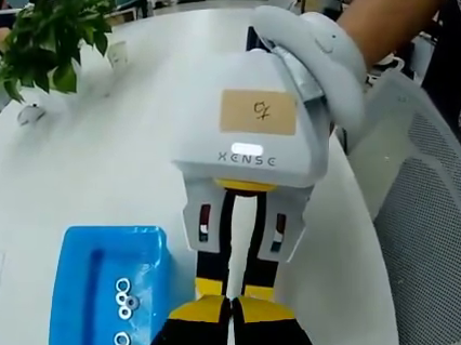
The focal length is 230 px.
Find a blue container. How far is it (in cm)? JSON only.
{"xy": [99, 256], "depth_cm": 24.0}
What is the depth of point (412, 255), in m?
0.225
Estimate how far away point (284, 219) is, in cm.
14.6
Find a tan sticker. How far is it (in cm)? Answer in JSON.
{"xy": [248, 110], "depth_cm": 7.3}
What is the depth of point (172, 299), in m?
0.217
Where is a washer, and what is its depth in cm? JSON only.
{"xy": [122, 341], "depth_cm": 18.4}
